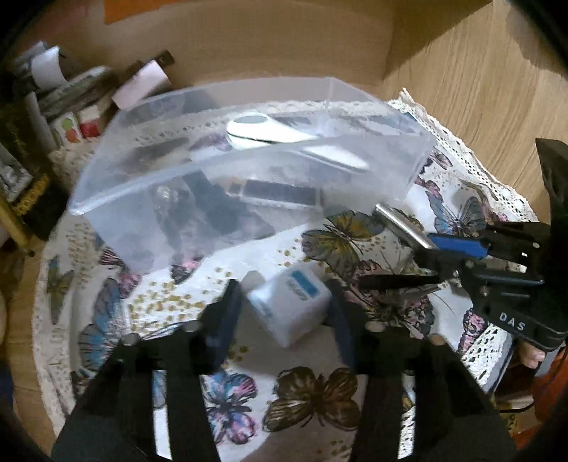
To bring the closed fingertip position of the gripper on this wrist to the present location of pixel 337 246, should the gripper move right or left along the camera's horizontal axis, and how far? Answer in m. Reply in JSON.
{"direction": "right", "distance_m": 0.039}

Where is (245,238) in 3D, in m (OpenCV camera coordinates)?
(-0.026, 0.007, 0.149)

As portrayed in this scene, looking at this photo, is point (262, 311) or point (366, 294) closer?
point (262, 311)

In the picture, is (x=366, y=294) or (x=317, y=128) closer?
(x=366, y=294)

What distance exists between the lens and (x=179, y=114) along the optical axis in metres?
0.201

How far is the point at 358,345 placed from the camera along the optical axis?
2.61 inches

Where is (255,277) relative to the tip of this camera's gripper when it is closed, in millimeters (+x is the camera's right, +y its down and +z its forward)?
(-18, -4, 6)

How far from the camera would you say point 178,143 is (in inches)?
9.07

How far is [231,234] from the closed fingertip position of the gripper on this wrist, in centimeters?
4.7

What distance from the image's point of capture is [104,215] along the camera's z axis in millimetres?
79

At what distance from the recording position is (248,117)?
20.2cm

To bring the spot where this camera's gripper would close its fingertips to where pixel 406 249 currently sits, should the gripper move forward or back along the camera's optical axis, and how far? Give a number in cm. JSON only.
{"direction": "forward", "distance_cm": 2.8}

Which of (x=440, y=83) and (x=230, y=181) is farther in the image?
(x=440, y=83)

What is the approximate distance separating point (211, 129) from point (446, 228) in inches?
11.82

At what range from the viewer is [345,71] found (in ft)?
1.108

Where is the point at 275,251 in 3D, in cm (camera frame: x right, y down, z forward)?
(-0.6, 1.5, 14.9)

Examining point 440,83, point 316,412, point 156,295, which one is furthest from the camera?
point 440,83

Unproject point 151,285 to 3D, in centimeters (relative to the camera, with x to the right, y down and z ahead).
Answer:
(-8.8, 3.8, 12.2)

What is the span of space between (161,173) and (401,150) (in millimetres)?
157

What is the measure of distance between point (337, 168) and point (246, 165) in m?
0.060

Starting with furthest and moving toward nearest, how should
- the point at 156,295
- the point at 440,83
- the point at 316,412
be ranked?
the point at 440,83, the point at 156,295, the point at 316,412

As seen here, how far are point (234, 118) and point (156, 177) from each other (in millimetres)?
149

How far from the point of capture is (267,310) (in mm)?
90

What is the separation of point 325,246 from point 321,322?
0.057m

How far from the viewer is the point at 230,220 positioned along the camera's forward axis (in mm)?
126

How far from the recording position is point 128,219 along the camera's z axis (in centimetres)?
8.9

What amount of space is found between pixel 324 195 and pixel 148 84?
0.248 meters
